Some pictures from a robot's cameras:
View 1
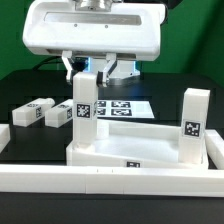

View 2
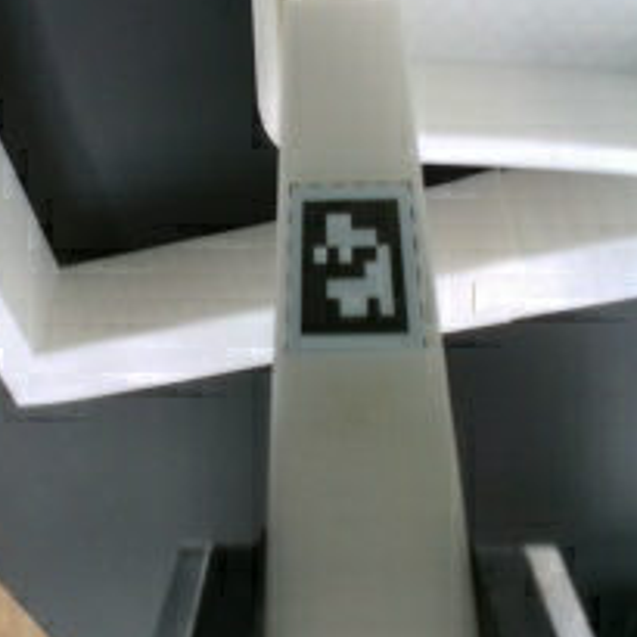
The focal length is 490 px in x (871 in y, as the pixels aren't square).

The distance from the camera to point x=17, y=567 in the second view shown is 37.3 cm.
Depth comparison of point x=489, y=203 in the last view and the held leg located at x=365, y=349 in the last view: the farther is point x=489, y=203 in the last view.
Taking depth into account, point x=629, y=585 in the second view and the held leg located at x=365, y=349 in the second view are 38.4 cm apart.
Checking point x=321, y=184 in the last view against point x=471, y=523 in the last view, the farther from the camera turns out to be point x=471, y=523 in the last view.
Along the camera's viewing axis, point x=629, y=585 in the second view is 37.1 cm out.
